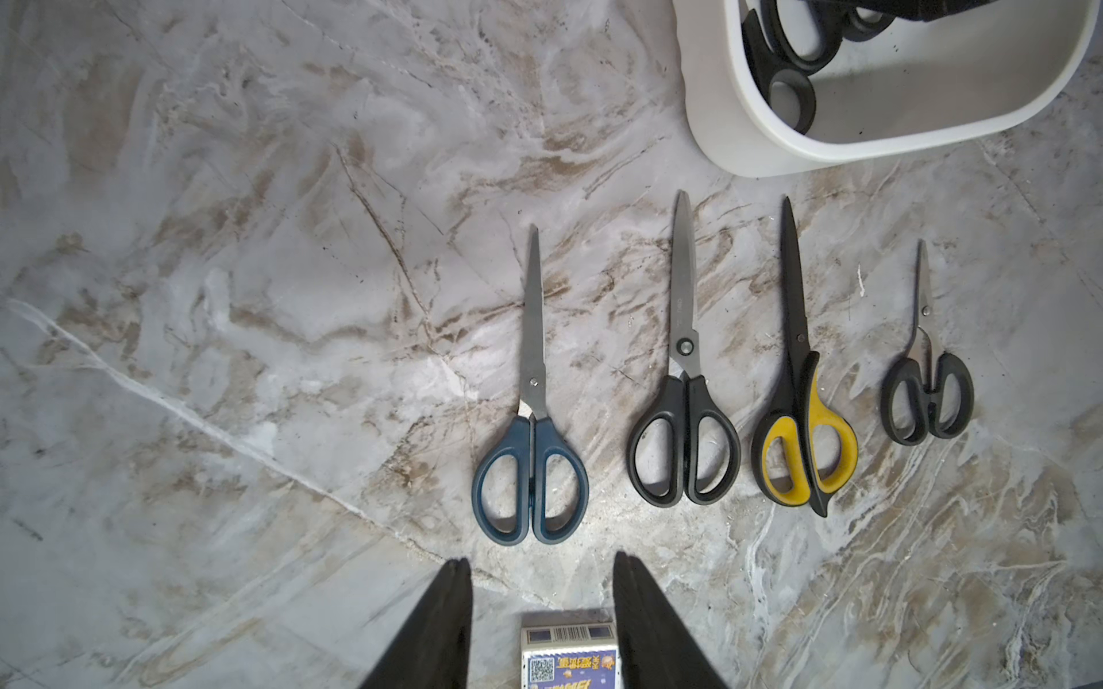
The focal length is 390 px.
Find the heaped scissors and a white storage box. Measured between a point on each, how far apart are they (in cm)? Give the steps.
Heaped scissors: pixel (530, 441), depth ≈ 21.9 cm
White storage box: pixel (940, 82), depth ≈ 22.0 cm
Offset in the image plane ≈ 30.1 cm
Depth offset = 22.0 − 21.9 = 0.1 cm
Straight-line distance = √(offset in the image plane² + depth offset²) = √(30.1² + 0.1²) = 30.1 cm
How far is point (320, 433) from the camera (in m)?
0.212
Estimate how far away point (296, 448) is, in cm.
21.2
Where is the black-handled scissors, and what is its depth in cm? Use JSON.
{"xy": [944, 364], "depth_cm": 23.7}
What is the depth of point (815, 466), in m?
0.232
